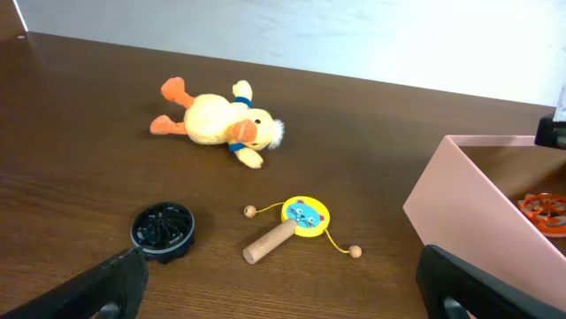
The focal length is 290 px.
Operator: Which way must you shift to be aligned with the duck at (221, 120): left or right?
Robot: Left.
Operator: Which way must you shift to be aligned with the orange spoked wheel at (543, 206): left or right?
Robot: Right.
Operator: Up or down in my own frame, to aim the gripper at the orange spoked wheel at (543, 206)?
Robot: Down.
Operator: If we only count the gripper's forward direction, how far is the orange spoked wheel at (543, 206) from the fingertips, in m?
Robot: 0.199 m.
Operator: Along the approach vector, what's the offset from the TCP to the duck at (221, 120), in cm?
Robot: 25.2 cm.
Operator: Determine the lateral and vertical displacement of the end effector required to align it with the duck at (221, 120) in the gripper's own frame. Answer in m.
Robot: Left by 0.073 m, down by 0.035 m.
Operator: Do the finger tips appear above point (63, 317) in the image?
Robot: Yes.
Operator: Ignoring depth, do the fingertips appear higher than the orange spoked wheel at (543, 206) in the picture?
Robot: No.
